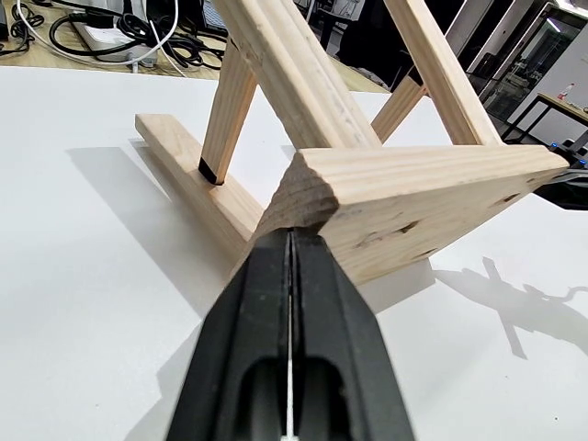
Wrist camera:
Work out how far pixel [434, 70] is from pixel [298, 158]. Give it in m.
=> 0.168
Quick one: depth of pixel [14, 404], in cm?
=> 12.7
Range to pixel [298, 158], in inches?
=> 3.7
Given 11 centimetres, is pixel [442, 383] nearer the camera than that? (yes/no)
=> No.
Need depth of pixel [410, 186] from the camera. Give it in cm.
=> 10.3
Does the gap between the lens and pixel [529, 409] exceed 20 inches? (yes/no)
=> No.
